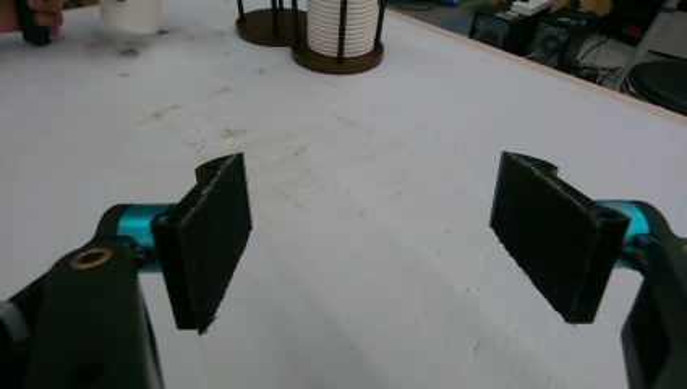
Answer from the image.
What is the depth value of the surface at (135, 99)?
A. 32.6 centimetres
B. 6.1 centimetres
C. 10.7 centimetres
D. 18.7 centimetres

A.

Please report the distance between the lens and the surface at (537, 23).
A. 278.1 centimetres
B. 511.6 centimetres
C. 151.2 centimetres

C.

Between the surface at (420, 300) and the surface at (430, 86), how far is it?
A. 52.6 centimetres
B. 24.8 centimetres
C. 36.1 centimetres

B.

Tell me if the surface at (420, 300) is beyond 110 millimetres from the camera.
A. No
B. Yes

B.

